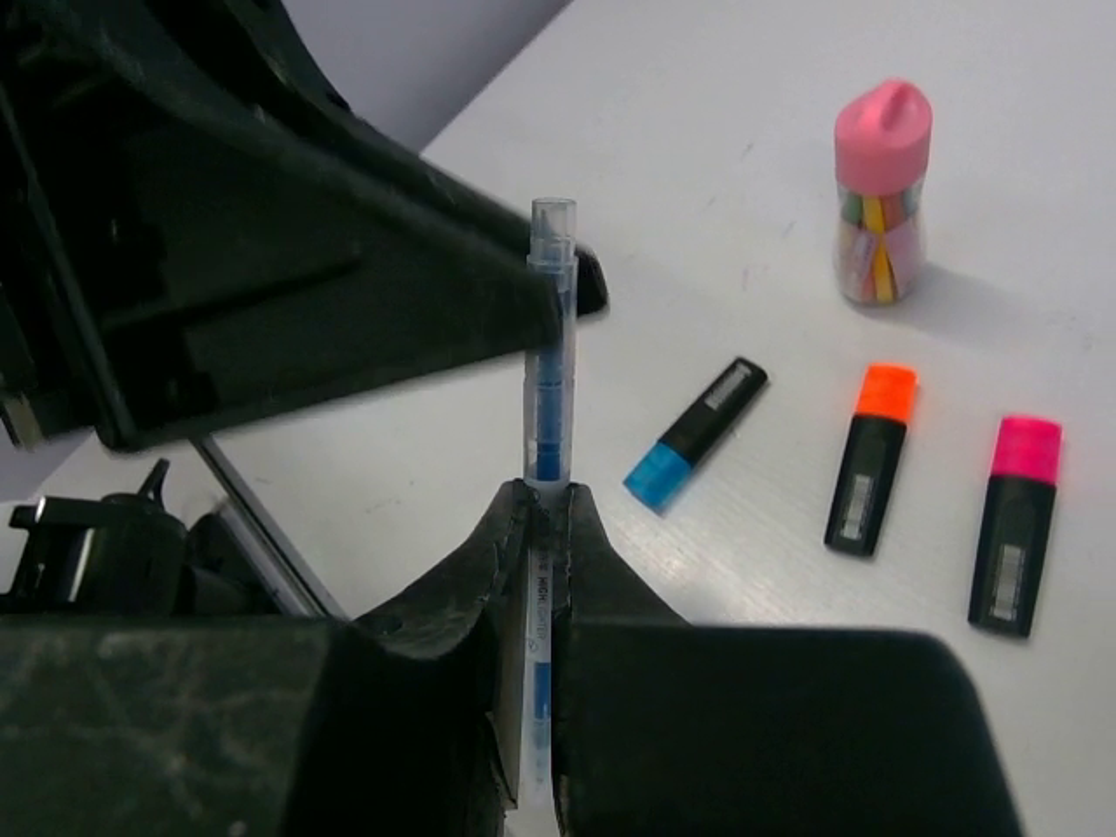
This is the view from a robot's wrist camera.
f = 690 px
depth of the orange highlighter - 36 centimeters.
